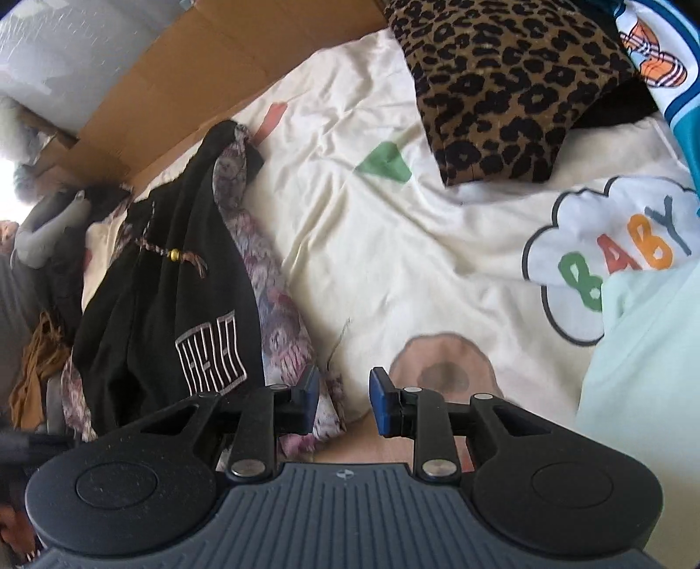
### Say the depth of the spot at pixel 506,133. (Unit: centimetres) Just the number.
19.8

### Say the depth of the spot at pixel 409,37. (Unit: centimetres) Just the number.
23.5

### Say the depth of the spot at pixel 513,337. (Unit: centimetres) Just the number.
19.0

